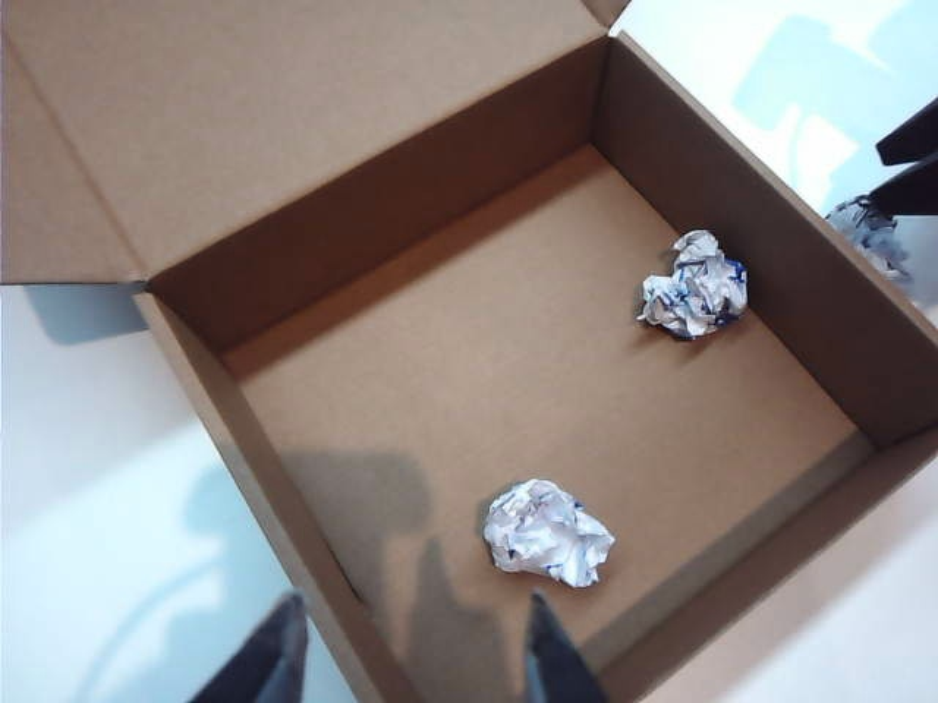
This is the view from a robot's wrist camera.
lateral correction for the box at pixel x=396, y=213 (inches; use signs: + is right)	-1.1
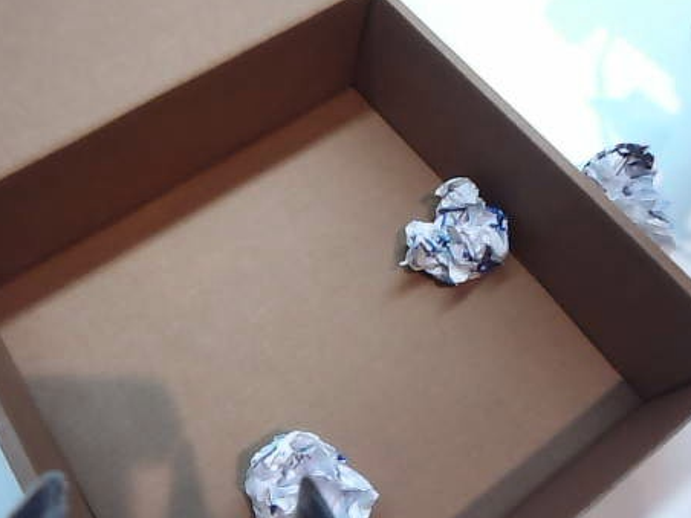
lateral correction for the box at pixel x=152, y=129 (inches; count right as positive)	-1.2
